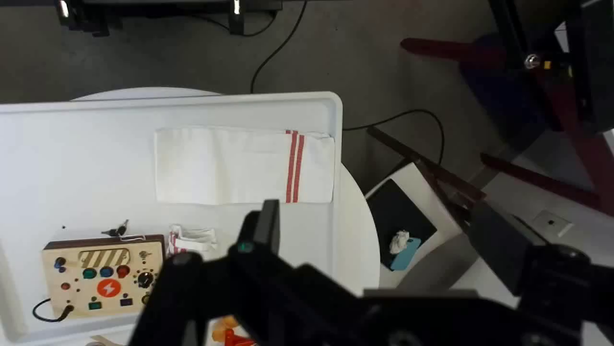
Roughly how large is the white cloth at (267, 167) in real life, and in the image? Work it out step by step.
Actual size: about 32.7 cm
Edges: (156, 163), (333, 170)
Apparent size = sqrt((333 - 156)^2 + (170 - 163)^2) = 177 px
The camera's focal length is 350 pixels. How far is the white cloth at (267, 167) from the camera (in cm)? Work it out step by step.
Depth = focal length * actual size / apparent size = 350 * 32.7 / 177 = 64.7 cm
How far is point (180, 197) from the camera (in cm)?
65.9
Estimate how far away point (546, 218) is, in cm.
130.2
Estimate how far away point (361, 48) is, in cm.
141.1
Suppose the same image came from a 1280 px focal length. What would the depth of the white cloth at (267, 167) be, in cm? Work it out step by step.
Depth = focal length * actual size / apparent size = 1280 * 32.7 / 177 = 236.5 cm
